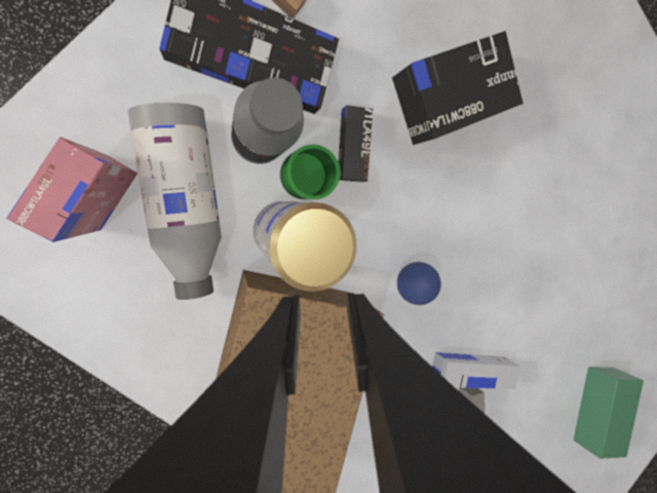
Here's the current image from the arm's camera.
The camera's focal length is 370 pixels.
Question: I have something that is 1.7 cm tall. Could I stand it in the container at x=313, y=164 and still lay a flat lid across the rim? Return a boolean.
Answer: True

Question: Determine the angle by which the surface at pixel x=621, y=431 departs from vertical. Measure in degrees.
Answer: 90°.

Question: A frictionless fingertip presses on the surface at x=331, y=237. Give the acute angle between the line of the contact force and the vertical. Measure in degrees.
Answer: 0°.

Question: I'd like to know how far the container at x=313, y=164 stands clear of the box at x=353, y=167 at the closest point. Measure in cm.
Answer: 0.9 cm.

